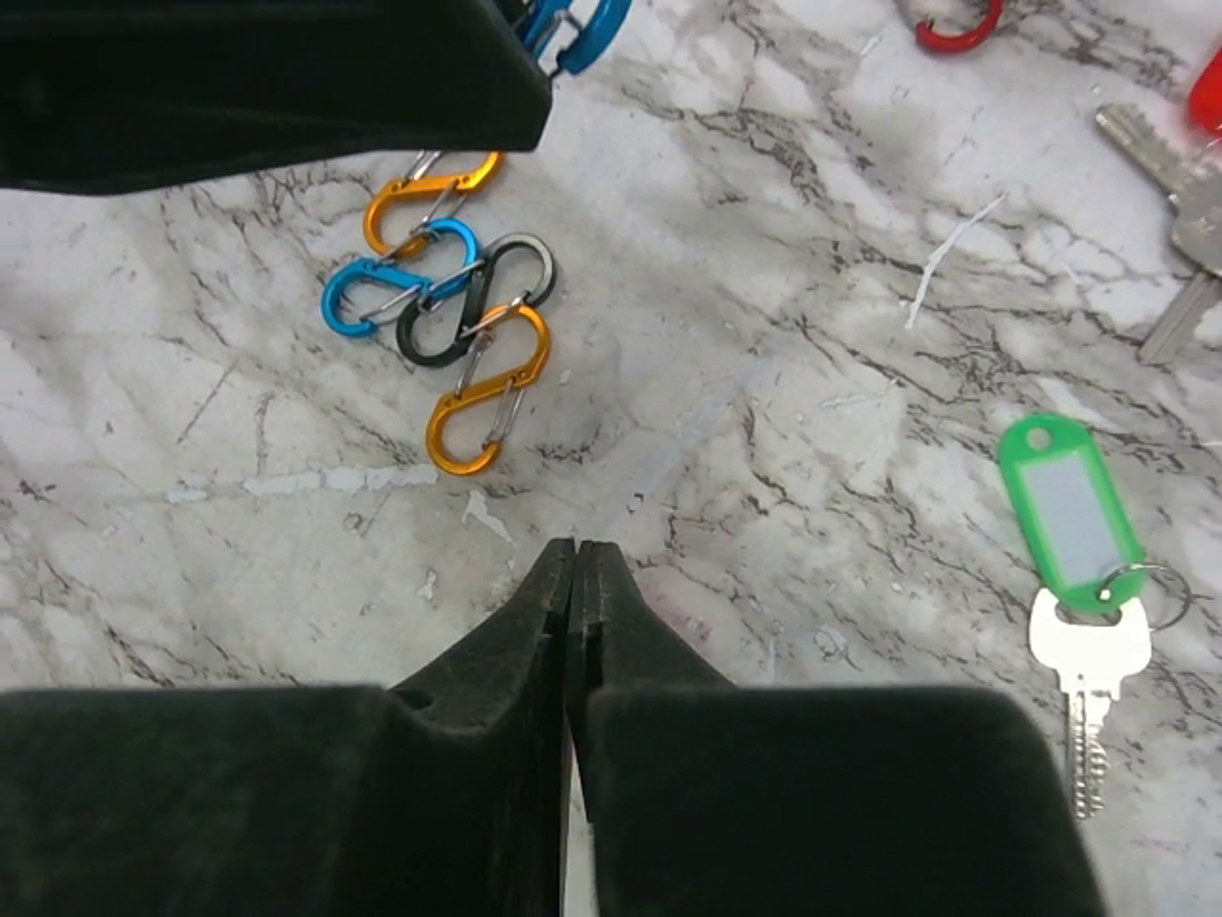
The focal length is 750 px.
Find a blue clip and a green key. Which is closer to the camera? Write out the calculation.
Blue clip: at (367, 268), depth ≈ 22.4 cm
Green key: at (1054, 472), depth ≈ 18.1 cm
Depths: 18.1 < 22.4
Closer to the camera: green key
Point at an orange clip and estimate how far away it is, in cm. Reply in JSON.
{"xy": [516, 381], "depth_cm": 21.0}
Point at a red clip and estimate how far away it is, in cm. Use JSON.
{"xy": [936, 42], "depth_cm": 19.7}
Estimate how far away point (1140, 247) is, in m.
0.185
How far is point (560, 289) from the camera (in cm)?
21.5
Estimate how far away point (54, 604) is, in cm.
23.5
